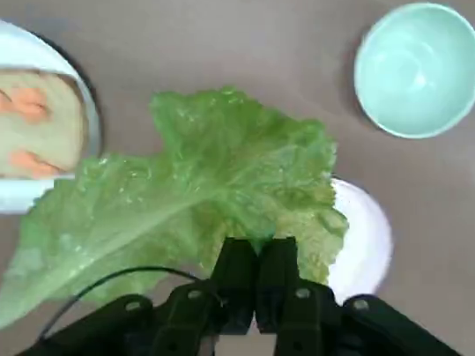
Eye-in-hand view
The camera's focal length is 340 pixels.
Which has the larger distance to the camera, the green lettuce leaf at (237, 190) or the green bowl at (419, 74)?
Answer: The green bowl sits farther back.
